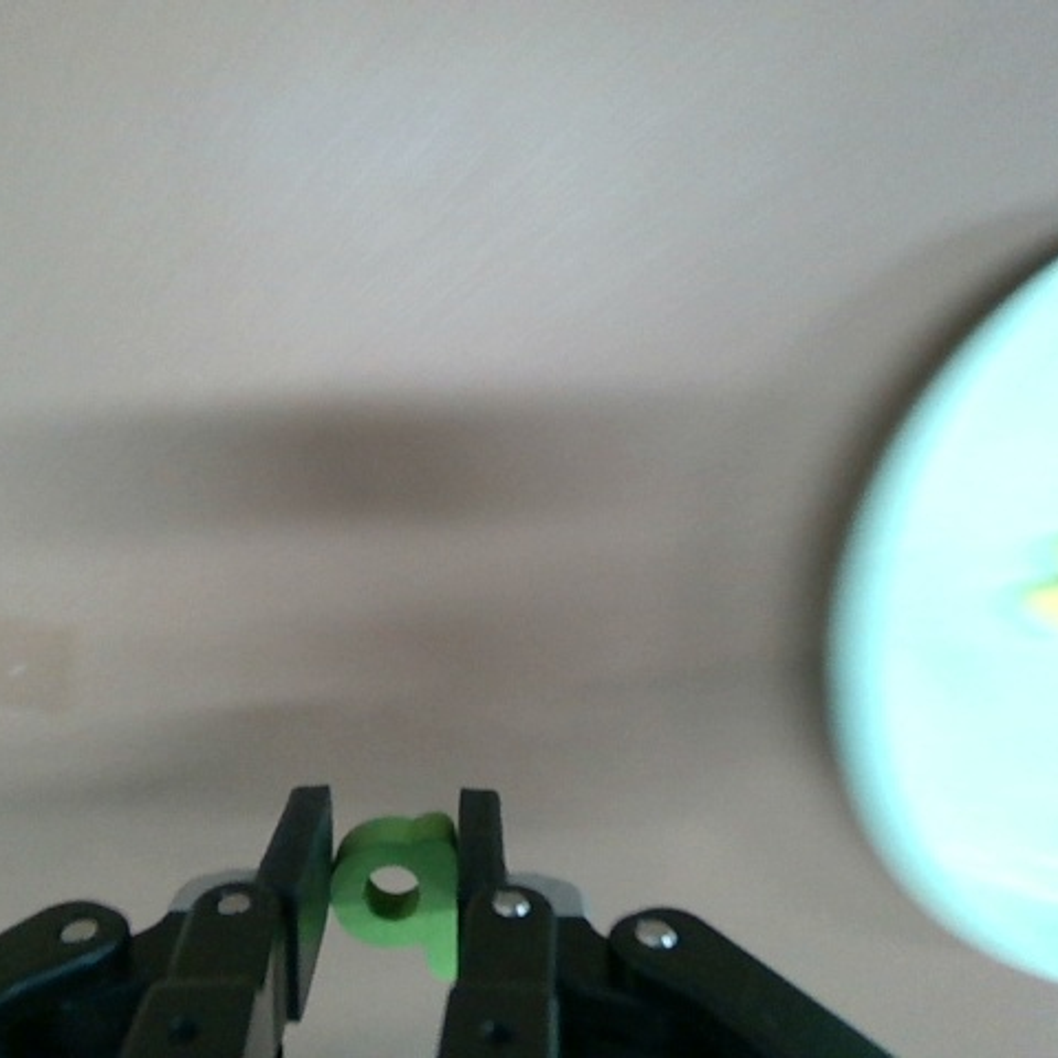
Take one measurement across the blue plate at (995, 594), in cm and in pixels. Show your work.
Real size ≈ 15.8 cm
Opposite edges: (991, 316), (991, 953)
Apparent size = 953 - 316 = 637 px
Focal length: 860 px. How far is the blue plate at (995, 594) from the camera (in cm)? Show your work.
Distance = focal length * real size / apparent size = 860 * 15.8 / 637 = 21.3 cm
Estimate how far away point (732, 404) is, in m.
0.20
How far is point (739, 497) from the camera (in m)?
0.21
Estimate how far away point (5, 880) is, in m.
0.23
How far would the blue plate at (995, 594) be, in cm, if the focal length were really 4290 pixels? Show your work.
Distance = focal length * real size / apparent size = 4290 * 15.8 / 637 = 106.4 cm
